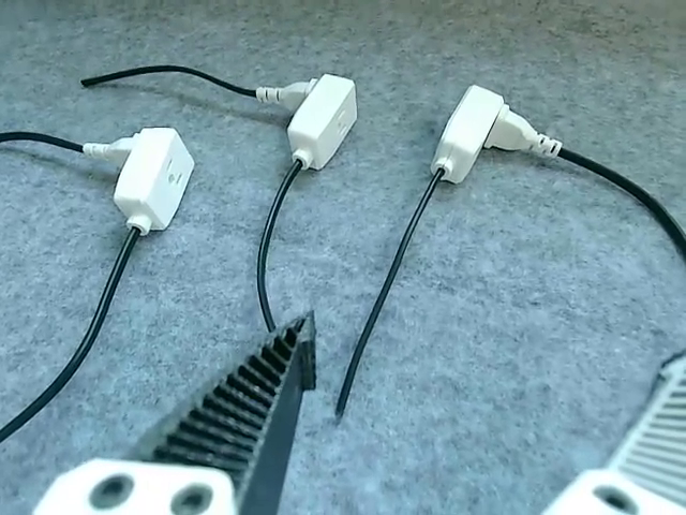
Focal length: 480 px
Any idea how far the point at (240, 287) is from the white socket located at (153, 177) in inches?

Around 2.7in, point to point.

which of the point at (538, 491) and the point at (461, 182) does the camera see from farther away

The point at (461, 182) is the more distant one.

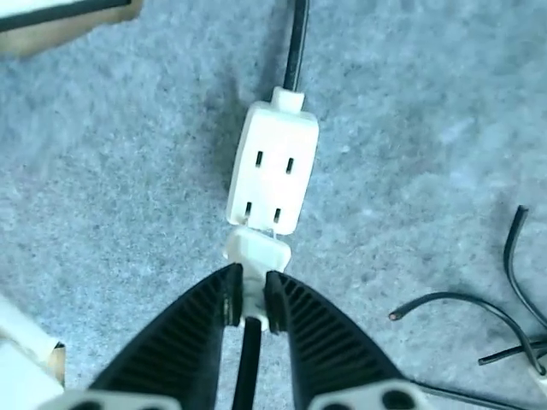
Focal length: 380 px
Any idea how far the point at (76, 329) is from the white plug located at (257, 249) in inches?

Around 5.1in, point to point.

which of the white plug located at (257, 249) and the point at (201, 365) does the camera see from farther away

The white plug located at (257, 249) is the more distant one.

